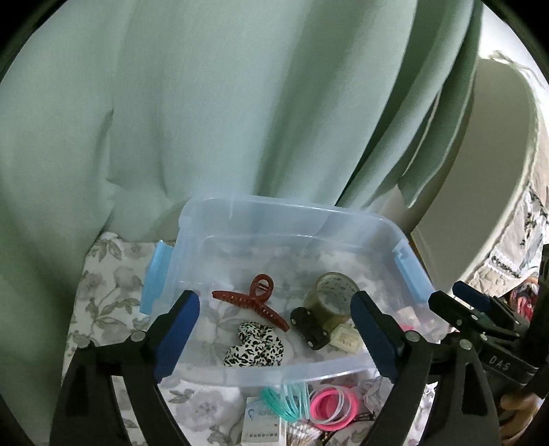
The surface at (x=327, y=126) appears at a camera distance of 22 centimetres.
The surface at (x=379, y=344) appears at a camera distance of 7 centimetres.
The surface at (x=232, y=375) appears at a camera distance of 11 centimetres.
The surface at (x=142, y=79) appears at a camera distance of 16 centimetres.
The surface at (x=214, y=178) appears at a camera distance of 28 centimetres.
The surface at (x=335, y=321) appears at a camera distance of 29 centimetres.
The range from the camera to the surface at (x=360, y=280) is 41 centimetres.
